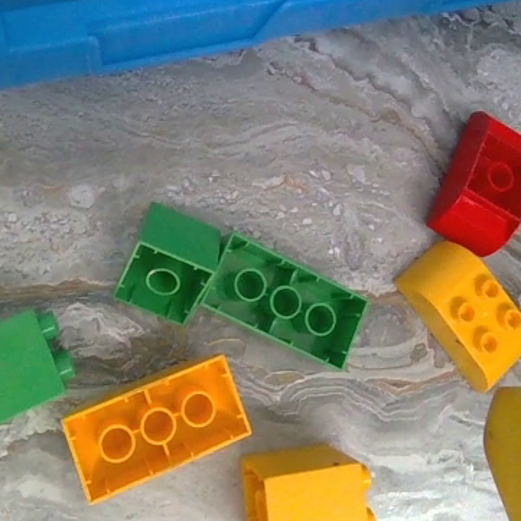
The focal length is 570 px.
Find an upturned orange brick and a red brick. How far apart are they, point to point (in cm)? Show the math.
Upturned orange brick: pixel (158, 427), depth: about 21.1 cm
Red brick: pixel (487, 185), depth: about 25.3 cm
Difference in the image plane: about 17.2 cm
Depth difference = 25.3 - 21.1 = 4.2 cm
Distance = sqrt(difference in the image plane^2 + depth difference^2) = sqrt(17.2^2 + 4.2^2) = 17.7 cm
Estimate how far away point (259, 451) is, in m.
0.234
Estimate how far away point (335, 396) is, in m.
0.244
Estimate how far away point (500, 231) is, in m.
0.250
